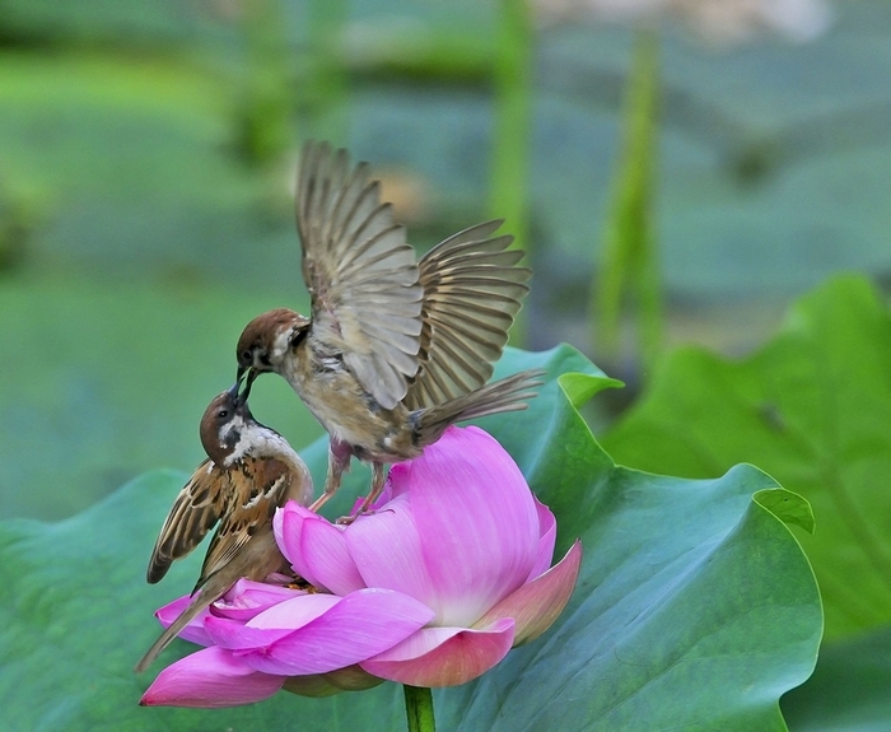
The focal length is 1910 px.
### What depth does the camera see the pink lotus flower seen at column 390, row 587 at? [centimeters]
78.1 cm

